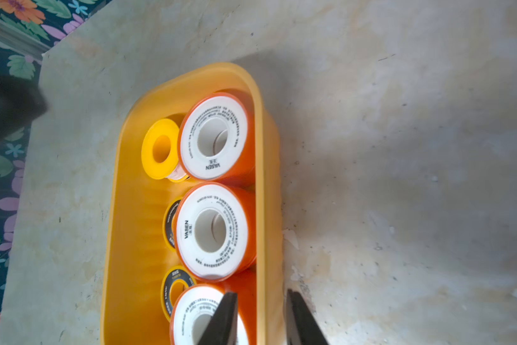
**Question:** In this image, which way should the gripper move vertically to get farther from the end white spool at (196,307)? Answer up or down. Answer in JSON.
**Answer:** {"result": "up"}

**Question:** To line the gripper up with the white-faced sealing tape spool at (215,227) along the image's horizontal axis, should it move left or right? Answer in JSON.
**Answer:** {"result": "left"}

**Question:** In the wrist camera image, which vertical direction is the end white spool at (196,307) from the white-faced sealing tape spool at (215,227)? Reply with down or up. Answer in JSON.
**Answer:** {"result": "down"}

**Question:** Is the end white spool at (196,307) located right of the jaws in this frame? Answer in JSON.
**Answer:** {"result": false}

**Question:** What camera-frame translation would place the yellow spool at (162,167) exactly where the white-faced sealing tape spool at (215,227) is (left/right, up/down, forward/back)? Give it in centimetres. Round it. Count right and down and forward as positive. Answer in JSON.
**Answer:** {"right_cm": 6, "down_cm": 5, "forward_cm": -4}

